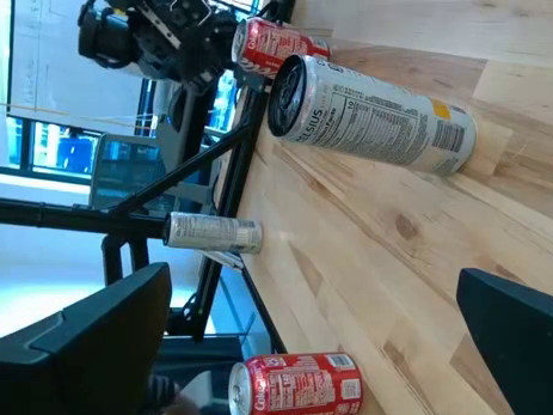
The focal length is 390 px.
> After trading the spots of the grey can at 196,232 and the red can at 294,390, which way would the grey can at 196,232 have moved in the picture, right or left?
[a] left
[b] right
[b]
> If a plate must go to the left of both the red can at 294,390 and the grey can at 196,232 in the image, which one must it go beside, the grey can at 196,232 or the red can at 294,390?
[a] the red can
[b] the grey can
[b]
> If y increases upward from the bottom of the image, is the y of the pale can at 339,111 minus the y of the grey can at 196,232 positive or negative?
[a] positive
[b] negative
[a]
